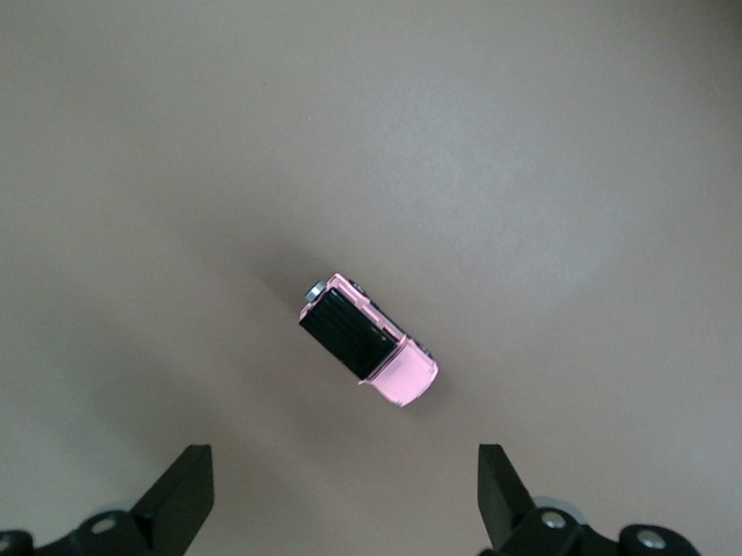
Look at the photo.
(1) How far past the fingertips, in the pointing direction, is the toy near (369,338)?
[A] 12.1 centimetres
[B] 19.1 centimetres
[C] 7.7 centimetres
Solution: B
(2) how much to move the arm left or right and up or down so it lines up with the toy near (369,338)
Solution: 0.6 centimetres to the right, 0.2 centimetres up
